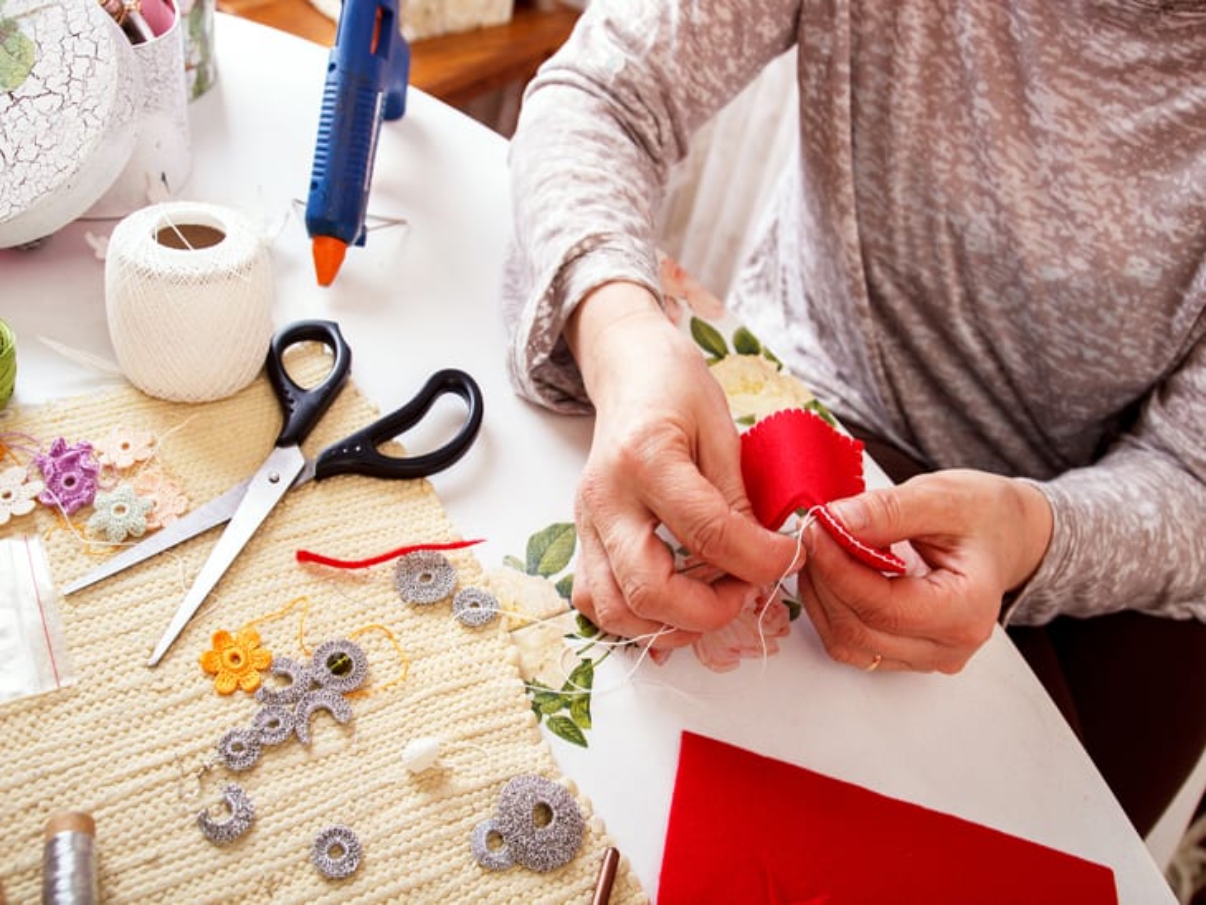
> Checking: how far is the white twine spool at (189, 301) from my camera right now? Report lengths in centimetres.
65.4 centimetres
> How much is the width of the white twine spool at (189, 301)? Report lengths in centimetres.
7.1 centimetres
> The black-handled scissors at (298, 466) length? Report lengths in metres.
0.199 metres
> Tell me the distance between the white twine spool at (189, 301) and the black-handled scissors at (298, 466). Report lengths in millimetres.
84 millimetres
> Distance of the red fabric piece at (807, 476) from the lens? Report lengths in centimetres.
65.6 centimetres
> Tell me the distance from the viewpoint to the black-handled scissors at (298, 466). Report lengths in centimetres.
67.4 centimetres
